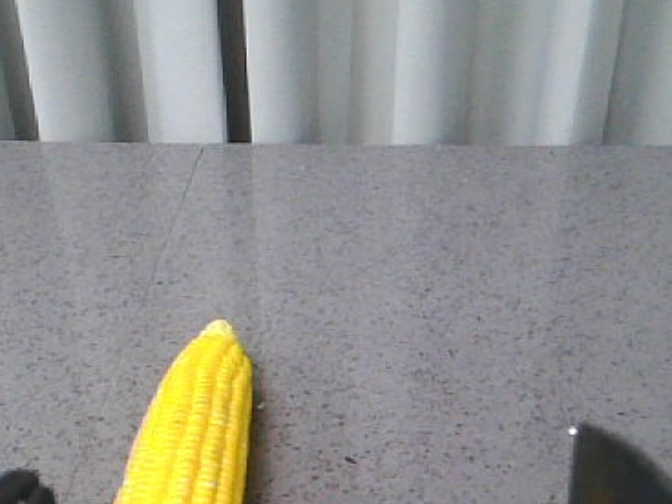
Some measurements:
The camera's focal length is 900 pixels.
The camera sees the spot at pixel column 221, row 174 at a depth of 67.8cm.
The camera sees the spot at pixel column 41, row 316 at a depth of 51.1cm.
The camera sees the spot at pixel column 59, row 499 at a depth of 38.8cm.
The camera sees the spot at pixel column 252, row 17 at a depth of 69.4cm.
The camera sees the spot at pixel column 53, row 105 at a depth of 72.7cm.
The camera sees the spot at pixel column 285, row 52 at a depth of 70.6cm.
